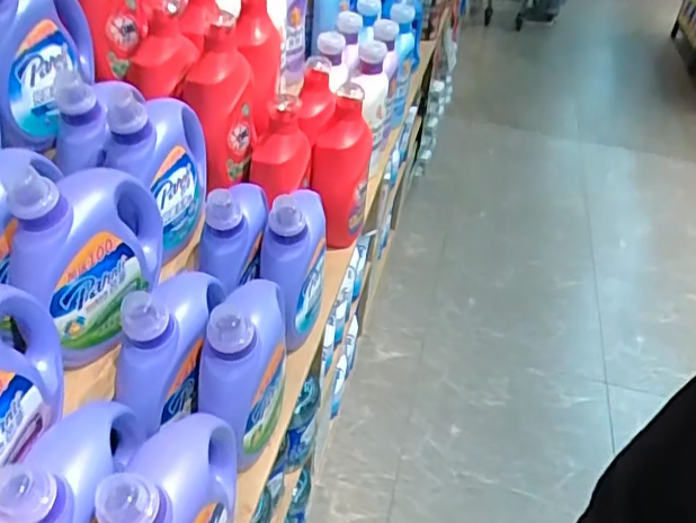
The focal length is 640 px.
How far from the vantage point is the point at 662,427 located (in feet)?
1.288

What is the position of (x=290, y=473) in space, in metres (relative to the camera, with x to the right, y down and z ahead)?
(-0.121, 0.442, 1.342)

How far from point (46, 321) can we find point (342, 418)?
4.735 feet

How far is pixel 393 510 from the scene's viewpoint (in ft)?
5.975

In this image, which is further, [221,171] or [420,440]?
[420,440]

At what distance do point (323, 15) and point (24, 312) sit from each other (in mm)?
1346

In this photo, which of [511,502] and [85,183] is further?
[511,502]

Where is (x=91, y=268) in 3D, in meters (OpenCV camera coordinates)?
(-0.333, 0.010, 0.837)

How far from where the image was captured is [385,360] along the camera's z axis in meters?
2.326

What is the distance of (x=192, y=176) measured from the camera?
44.08 inches

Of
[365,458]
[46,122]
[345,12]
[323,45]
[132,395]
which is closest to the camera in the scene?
[132,395]

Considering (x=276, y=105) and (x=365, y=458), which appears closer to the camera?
(x=276, y=105)

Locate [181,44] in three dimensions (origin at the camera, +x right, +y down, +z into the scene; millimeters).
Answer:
(-324, -423, 1257)

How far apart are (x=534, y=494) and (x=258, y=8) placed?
5.163 ft

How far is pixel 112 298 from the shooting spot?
0.886 metres

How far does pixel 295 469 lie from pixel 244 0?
987 mm

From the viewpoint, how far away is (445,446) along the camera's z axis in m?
2.050

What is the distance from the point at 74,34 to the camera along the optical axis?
113.1 cm

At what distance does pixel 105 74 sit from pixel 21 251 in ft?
1.773

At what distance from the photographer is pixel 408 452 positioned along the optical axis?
2042mm

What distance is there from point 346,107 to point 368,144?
0.144 metres

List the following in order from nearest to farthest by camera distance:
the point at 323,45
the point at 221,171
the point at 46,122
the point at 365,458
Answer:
the point at 46,122, the point at 221,171, the point at 323,45, the point at 365,458

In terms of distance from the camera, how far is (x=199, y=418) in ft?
2.501
